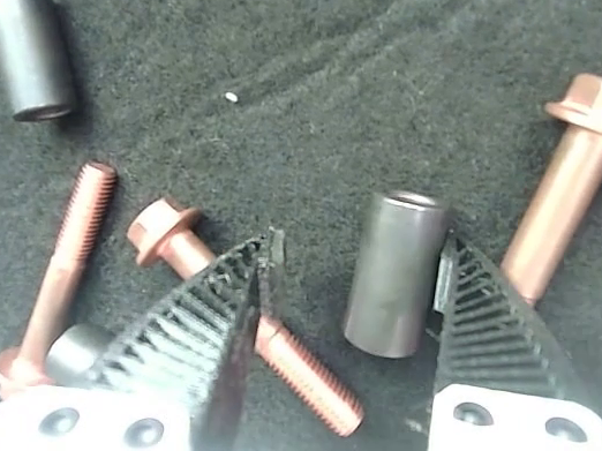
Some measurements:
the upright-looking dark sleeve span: 3.8 cm
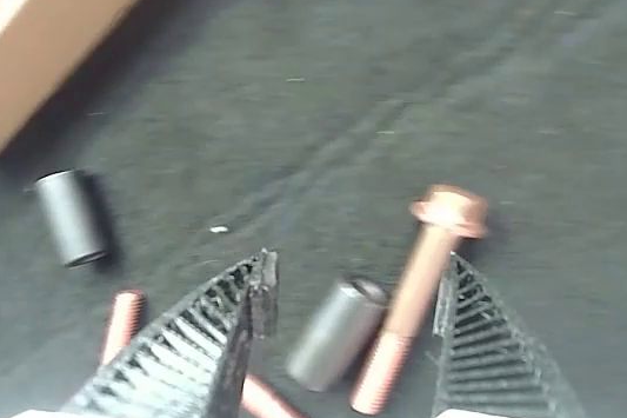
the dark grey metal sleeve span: 4.4 cm
